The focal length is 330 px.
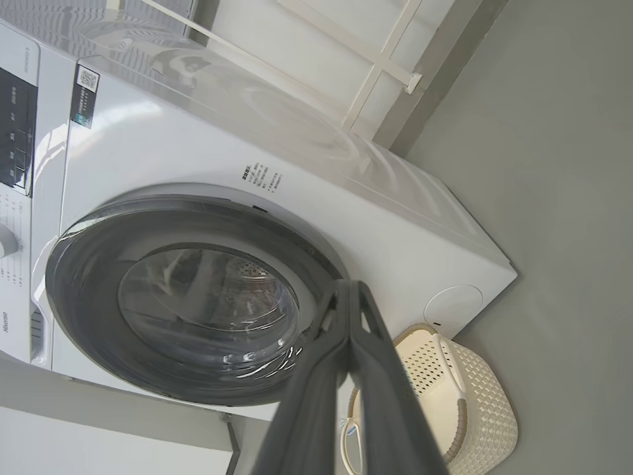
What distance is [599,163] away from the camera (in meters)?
0.47

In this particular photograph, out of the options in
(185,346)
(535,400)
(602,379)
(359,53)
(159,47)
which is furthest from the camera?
(359,53)

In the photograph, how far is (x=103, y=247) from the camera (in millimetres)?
433

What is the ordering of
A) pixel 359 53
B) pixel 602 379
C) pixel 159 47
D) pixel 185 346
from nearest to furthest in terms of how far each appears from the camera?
pixel 602 379 → pixel 159 47 → pixel 185 346 → pixel 359 53

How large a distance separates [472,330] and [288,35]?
0.99 m

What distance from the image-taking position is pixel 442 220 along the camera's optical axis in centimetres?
52.8

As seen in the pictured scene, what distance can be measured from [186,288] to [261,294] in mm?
119

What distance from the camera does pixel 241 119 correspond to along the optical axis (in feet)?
1.42

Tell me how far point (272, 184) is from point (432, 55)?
3.114 feet

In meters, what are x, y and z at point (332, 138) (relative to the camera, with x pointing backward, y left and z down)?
(-0.593, -0.031, -0.181)

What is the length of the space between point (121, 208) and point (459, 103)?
934 millimetres

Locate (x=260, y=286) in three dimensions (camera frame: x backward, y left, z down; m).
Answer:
(-0.551, 0.091, 0.083)

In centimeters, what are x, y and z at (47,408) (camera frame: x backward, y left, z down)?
(-137.9, 112.2, 71.1)

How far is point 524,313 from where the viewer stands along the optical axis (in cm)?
50.1

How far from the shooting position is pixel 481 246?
0.52 meters

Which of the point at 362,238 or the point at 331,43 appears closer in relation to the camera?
the point at 362,238

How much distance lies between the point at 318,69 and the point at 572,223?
884mm

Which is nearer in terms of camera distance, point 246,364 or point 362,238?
point 362,238

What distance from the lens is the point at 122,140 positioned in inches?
15.23

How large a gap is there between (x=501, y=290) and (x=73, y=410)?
1.73 metres

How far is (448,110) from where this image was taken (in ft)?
3.26

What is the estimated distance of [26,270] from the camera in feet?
1.62

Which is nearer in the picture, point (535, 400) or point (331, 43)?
point (535, 400)
